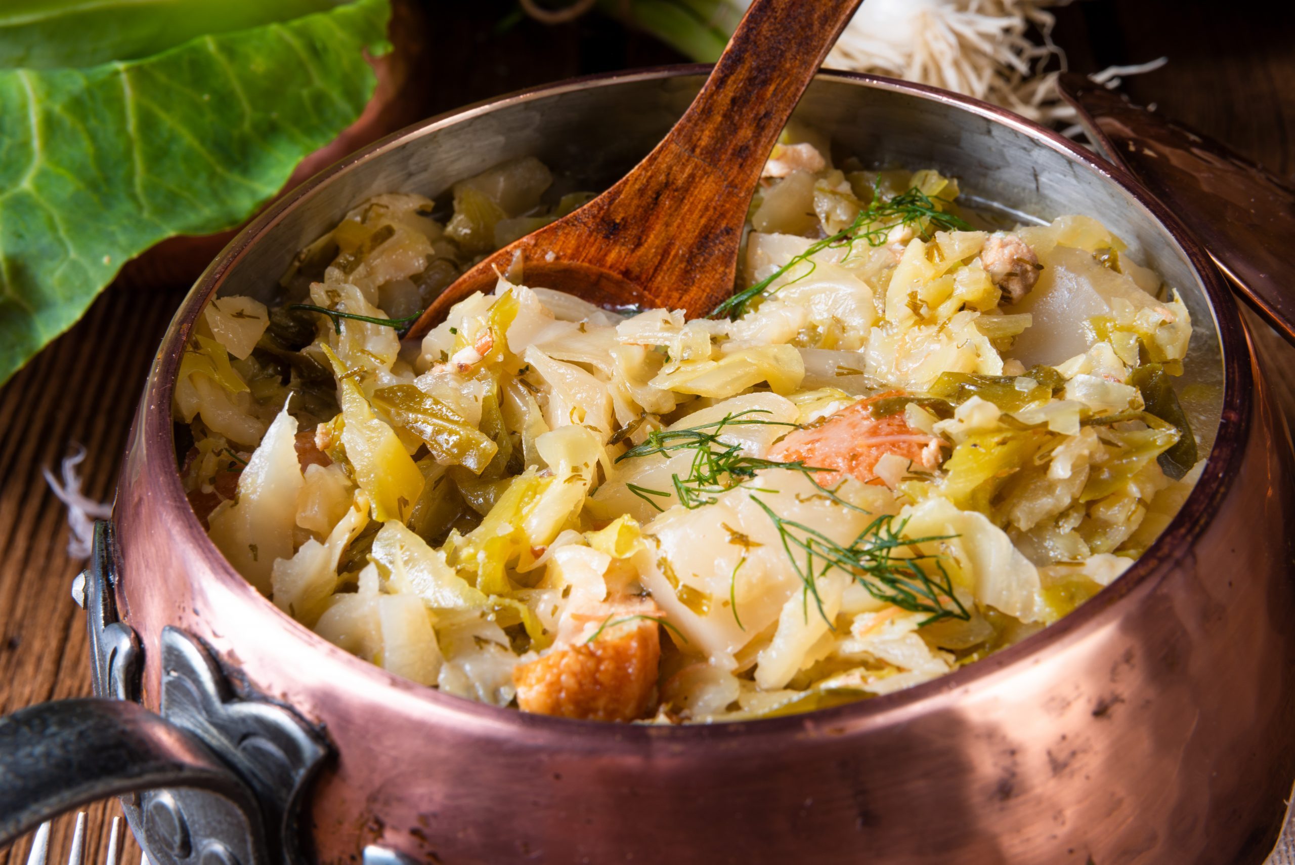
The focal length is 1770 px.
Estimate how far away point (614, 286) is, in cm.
40.6
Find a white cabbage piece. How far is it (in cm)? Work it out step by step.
Position in the image: (758, 554)
Edge pixels: (667, 614), (861, 485)
Span in the image = √((861 - 667)² + (614 - 485)²) = 233 px
Real span ≈ 4.2 cm
Depth = focal length · real span / span in the image = 1770 · 4.2 / 233 = 31.9 cm
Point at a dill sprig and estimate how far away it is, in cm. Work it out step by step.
Position in the image: (799, 536)
Edge pixels: (649, 438), (967, 614)
Span in the image = √((967 - 649)² + (614 - 438)²) = 363 px
Real span ≈ 6.5 cm
Depth = focal length · real span / span in the image = 1770 · 6.5 / 363 = 31.7 cm
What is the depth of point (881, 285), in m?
0.387
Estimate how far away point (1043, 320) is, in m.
0.375
